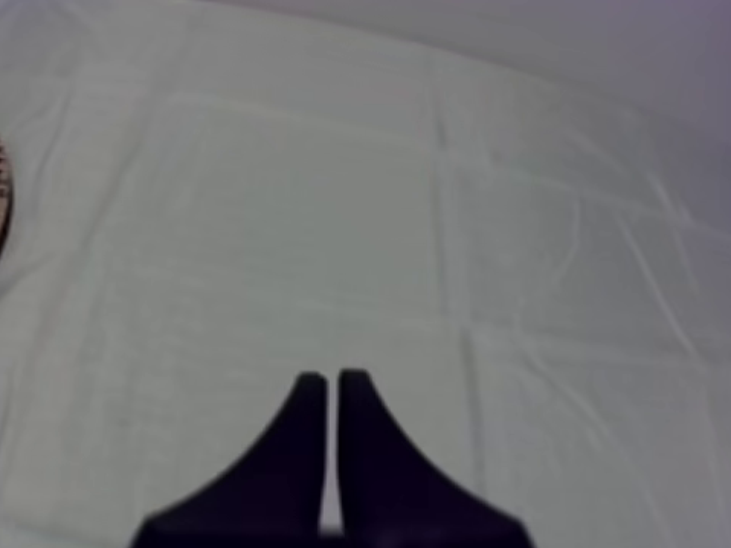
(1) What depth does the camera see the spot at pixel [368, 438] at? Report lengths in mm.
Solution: Around 84 mm.
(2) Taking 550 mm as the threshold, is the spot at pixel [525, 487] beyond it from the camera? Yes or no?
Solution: no
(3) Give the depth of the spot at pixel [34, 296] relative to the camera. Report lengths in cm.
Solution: 30.1 cm.
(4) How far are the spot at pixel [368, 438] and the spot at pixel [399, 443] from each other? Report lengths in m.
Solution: I get 0.005 m.
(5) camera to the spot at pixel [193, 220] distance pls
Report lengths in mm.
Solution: Close to 367 mm.
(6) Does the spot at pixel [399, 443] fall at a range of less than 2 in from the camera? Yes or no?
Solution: no
